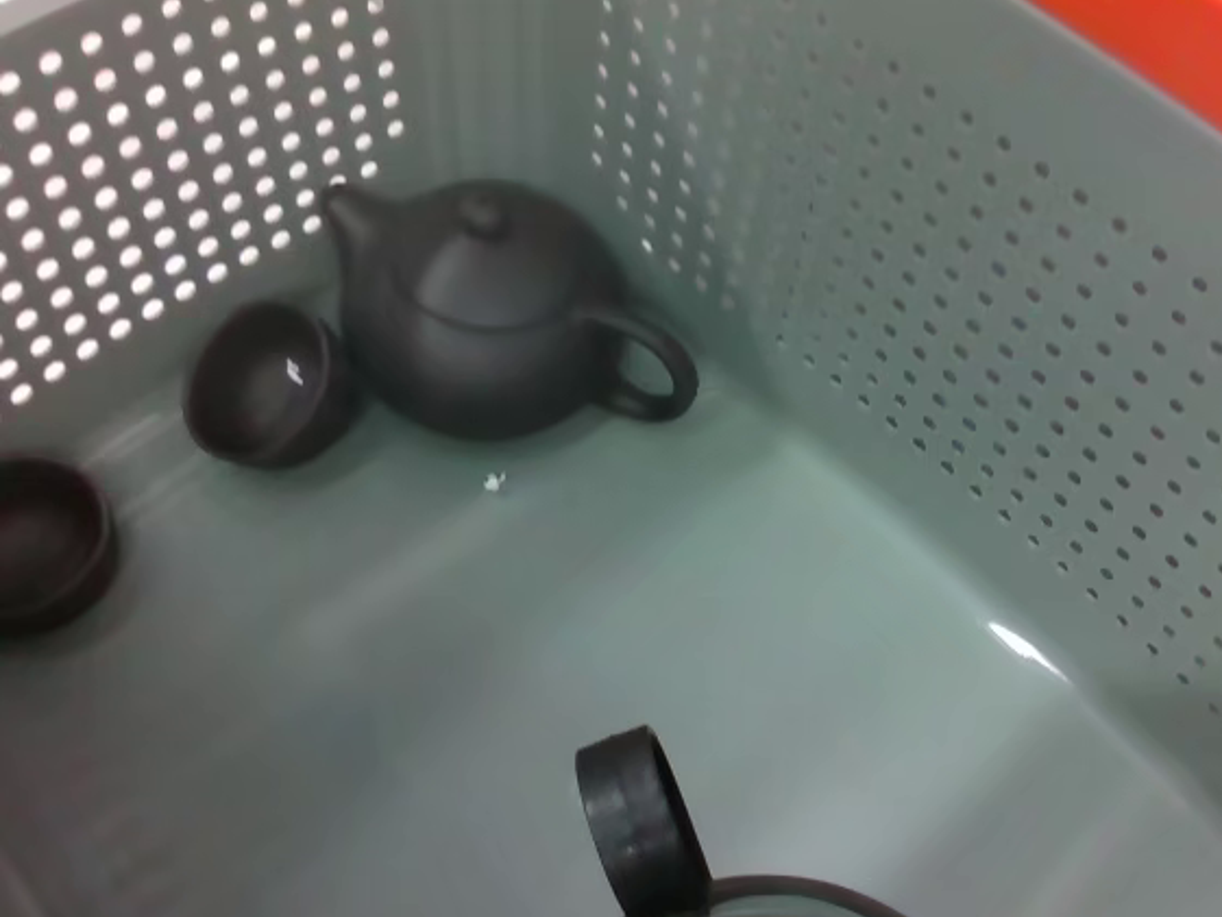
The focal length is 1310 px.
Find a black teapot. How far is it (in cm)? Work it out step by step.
Location: (486, 319)
Edges: (506, 182), (514, 435)
Apparent size = √((514 - 506)² + (435 - 182)²) = 253 px
True size ≈ 7.5 cm
Distance from the camera = focal length · true size / apparent size = 1310 · 7.5 / 253 = 38.8 cm
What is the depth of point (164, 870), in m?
0.332
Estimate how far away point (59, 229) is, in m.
0.333
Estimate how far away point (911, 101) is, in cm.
30.0
